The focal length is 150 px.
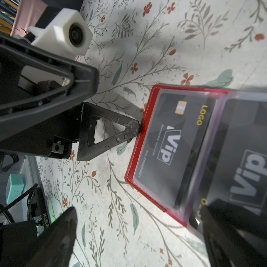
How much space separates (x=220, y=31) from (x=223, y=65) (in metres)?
0.031

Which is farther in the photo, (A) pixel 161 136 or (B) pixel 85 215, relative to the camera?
(B) pixel 85 215

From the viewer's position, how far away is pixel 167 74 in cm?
15.9

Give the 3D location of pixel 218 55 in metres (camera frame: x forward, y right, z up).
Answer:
(0.124, 0.074, 0.063)

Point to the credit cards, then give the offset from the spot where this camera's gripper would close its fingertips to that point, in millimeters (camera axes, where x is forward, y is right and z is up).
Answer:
(175, 143), offset (28, 29, 42)

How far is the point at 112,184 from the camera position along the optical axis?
0.631 feet

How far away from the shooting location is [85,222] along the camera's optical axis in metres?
0.219

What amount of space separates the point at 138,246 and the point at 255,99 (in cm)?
15.4

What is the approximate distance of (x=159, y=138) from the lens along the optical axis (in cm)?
13.7

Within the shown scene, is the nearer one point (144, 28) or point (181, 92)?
point (181, 92)

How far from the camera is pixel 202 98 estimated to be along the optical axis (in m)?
0.111

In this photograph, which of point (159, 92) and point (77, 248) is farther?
point (77, 248)

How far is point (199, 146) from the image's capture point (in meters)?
0.107

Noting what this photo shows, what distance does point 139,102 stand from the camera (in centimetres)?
18.3

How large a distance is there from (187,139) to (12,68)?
12.3 cm

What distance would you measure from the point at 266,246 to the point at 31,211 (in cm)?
41.5

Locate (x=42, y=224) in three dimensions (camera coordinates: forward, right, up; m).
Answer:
(0.308, -0.179, -0.169)

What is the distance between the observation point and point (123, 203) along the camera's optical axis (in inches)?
6.84
